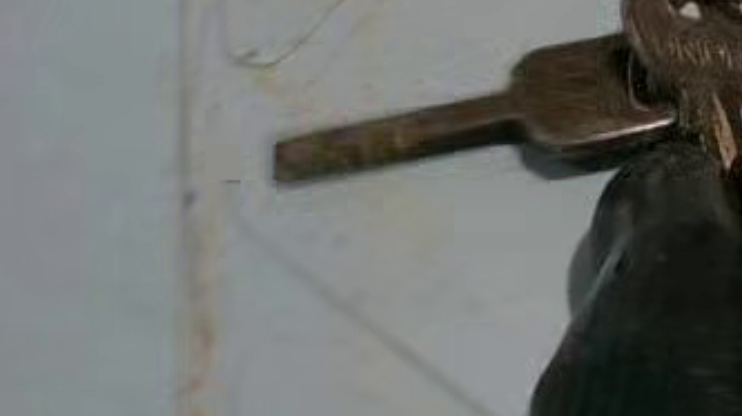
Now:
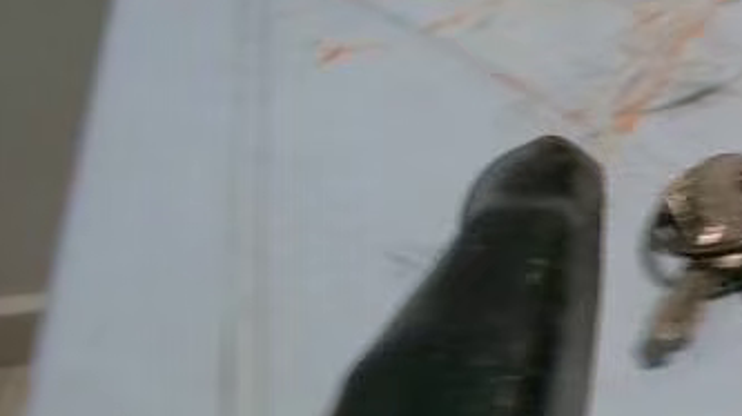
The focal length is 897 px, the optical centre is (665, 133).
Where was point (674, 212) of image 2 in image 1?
moved
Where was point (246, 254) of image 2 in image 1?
out of view
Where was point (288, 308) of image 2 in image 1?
out of view
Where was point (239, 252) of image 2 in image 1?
out of view
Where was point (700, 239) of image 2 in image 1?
moved
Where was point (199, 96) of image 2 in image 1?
out of view
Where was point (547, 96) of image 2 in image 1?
out of view
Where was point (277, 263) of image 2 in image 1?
out of view
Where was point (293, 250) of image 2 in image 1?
out of view
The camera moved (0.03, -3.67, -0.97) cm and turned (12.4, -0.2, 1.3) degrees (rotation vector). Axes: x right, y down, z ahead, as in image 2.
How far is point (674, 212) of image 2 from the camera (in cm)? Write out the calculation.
In image 1: it moved, so can't triangulate
Estimated depth ≈ 17.0 cm
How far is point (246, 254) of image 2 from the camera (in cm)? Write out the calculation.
In image 1: out of view, so can't triangulate
Estimated depth ≈ 15.5 cm
